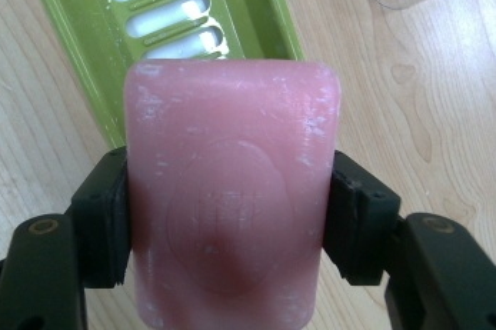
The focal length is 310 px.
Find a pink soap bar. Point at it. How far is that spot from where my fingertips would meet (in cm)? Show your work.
Where the fingertips would meet: at (228, 176), depth ≈ 11.2 cm
Pink soap bar: at (232, 119), depth ≈ 6.9 cm
Ahead = object depth − fingertip depth = 6.9 − 11.2 = -4.3 cm
Right of the fingertips ≈ -0.2 cm
Down from the fingertips ≈ -1.5 cm
Straight-line distance = √(ahead² + right² + down²) = √((-4.3)² + (-0.2)² + (-1.5)²) = 4.6 cm
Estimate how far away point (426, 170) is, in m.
0.18
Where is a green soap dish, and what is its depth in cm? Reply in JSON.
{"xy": [123, 26], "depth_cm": 13.5}
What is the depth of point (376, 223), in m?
0.07
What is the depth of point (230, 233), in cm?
7.5
